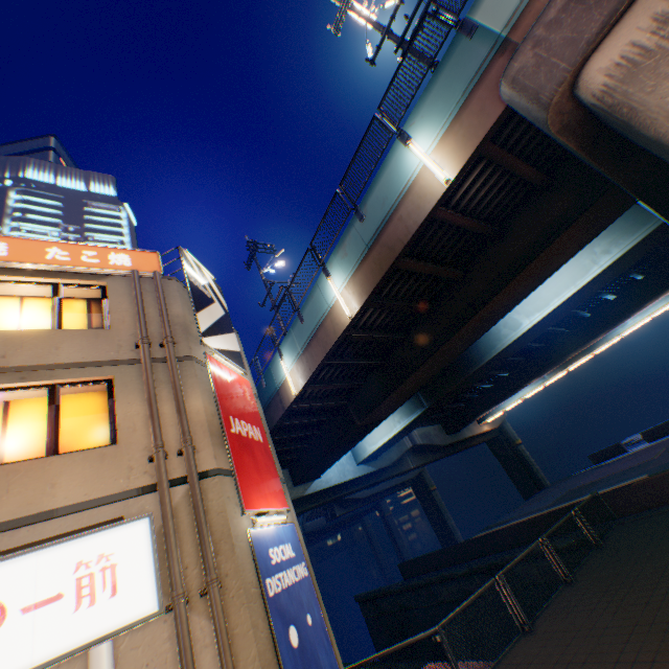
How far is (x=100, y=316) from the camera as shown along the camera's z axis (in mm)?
8906

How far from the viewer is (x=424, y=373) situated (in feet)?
47.5

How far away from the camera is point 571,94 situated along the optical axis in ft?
18.6

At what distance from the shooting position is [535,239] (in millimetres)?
9875

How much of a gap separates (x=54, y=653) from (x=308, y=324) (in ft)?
34.7

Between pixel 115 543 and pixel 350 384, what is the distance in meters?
11.0

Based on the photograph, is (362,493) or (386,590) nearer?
(386,590)

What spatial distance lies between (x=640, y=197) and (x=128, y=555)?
12.6 metres

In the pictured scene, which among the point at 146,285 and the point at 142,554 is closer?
the point at 142,554

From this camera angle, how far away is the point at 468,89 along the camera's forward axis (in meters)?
7.77

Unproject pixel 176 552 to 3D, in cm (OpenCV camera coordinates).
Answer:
(-270, 372, 570)

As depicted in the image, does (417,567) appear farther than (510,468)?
No

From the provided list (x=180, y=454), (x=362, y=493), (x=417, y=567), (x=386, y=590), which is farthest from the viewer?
(x=362, y=493)

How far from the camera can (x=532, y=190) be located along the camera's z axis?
9.88 meters

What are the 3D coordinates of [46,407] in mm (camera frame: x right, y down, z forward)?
(-6050, 1526, 7027)

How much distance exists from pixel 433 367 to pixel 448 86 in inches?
383

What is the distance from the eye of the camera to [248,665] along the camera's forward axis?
5.49 metres

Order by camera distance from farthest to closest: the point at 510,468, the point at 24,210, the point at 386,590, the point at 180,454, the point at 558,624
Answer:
the point at 24,210 → the point at 510,468 → the point at 386,590 → the point at 558,624 → the point at 180,454

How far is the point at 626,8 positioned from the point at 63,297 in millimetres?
12117

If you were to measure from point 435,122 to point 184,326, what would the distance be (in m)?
8.47

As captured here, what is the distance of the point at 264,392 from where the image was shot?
17156 mm

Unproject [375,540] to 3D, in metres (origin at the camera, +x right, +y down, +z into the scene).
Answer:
(9.60, 47.99, 77.75)

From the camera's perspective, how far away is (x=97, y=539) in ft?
17.9
